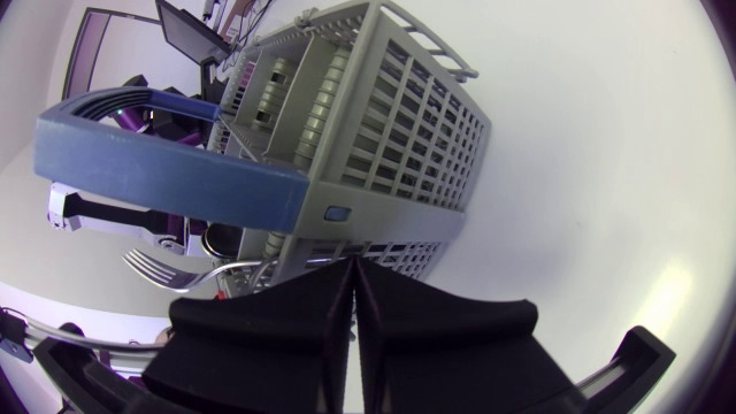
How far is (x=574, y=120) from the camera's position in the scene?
0.361ft

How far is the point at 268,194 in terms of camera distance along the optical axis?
0.077 m

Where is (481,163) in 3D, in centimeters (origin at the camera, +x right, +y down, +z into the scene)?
(7.9, -1.9, 15.4)

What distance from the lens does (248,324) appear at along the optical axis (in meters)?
0.037

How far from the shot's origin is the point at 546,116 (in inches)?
4.89

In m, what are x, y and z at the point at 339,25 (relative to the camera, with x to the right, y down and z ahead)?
(-0.008, -0.075, 0.099)

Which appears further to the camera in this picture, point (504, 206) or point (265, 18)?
point (265, 18)

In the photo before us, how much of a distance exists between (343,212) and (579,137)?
139mm

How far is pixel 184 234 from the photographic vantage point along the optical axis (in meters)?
0.436

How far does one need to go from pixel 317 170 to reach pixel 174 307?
0.194 ft

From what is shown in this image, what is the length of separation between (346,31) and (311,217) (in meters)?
0.083

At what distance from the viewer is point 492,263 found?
140 millimetres

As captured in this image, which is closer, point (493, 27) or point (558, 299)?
point (558, 299)

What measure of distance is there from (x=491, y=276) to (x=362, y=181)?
10.3 centimetres

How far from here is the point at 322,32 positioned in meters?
0.113

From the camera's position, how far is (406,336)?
0.121 ft

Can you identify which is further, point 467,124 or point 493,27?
point 493,27

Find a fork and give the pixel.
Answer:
(182,276)
